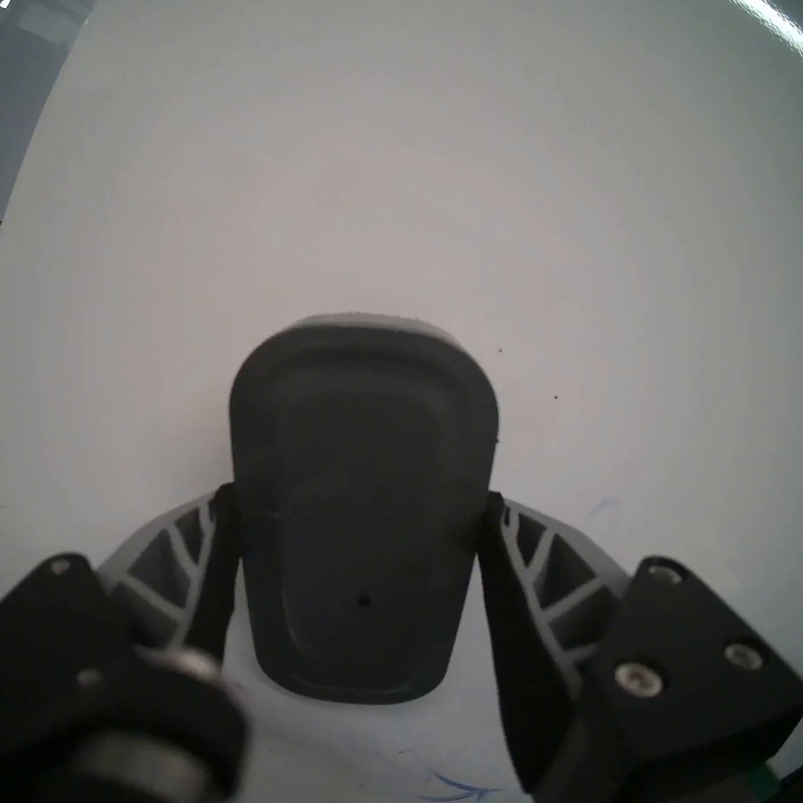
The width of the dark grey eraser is 58 mm.
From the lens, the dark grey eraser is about 98 mm away.
